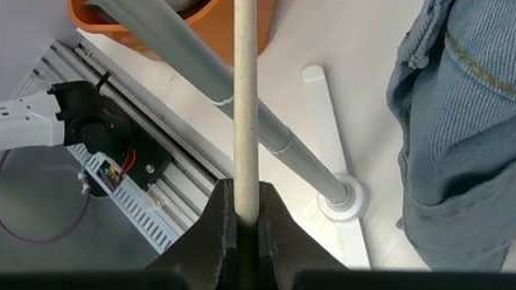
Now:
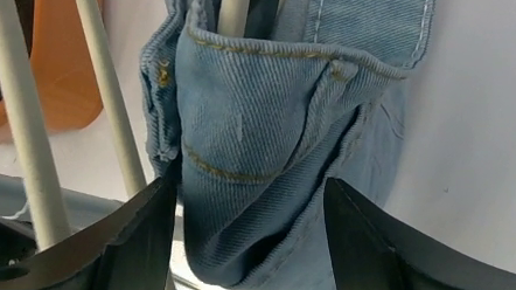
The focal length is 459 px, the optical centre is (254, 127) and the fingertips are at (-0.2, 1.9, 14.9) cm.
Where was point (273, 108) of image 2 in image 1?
out of view
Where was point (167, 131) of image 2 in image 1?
[430, 38]
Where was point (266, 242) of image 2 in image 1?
[468, 179]
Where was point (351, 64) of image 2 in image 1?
out of view
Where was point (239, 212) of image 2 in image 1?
[485, 127]
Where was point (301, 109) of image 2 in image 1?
out of view
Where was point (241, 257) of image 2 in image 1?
[447, 180]
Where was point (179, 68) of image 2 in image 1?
out of view
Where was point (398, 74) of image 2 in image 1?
out of view
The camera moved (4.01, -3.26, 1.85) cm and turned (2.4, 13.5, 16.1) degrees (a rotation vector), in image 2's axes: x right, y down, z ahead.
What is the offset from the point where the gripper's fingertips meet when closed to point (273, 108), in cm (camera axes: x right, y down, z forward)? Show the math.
In image 1: out of view, so can't triangulate
Depth by eye ≈ 12.4 cm
Right of the camera = (x - centre x) × depth / focal length = (273 - 254) × 12.4 / 459 = 0.5 cm
Down from the camera = (y - centre y) × depth / focal length = (108 - 127) × 12.4 / 459 = -0.5 cm
From the fingertips = (right, down, depth) - fingertips = (0.5, -0.5, 12.4) - (-0.2, 1.9, 14.9) = (0.7, -2.4, -2.5) cm
Between the fingers? no
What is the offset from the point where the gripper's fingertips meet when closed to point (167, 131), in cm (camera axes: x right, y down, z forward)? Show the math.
In image 1: (430, 38)
Lens distortion: small
Corrected for the turn = (430, 38) rotated by (-2.4, -13.5, -16.1) degrees = (288, 34)
Shift in x = 288 - 167 = 121 px
Pixels from centre = 288 - 254 = 34 px
Depth = (focal length × move right - pixels from centre × move ahead) / shift = (459 × 4.01 - 34 × 1.85) / 121 = (1840.59 - 62.9) / 121 = 1777.69 / 121 = 14.7 cm
Right of the camera = (x - centre x) × depth / focal length = (167 - 254) × 14.7 / 459 = -2.8 cm
Down from the camera = (y - centre y) × depth / focal length = (131 - 127) × 14.7 / 459 = 0.1 cm
From the fingertips = (right, down, depth) - fingertips = (-2.8, 0.1, 14.7) - (-0.2, 1.9, 14.9) = (-2.6, -1.8, -0.2) cm
Between the fingers? maybe
